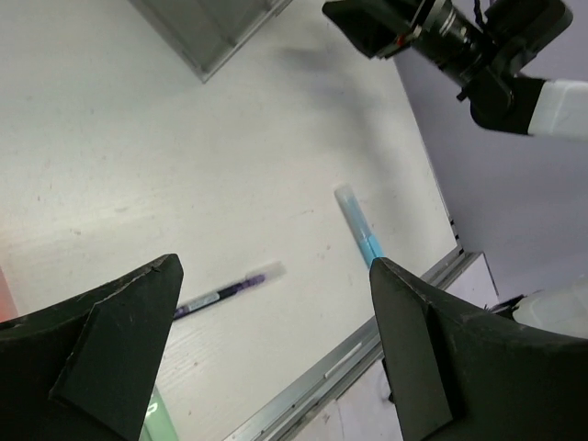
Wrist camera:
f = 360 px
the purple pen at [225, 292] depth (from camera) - 0.325 m
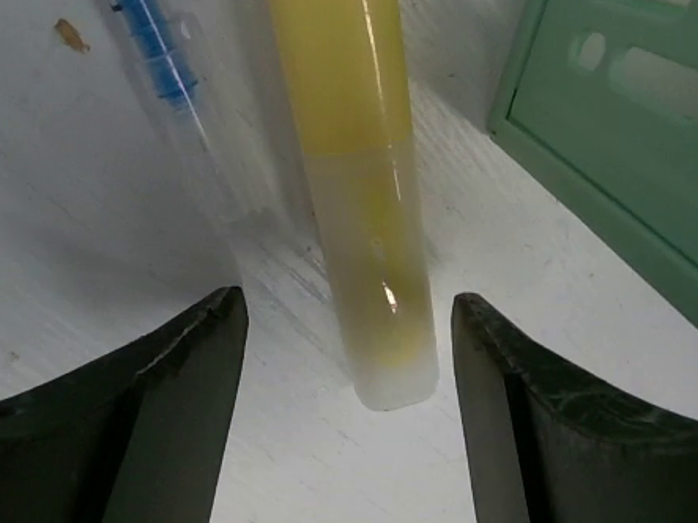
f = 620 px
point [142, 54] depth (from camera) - 0.120 m
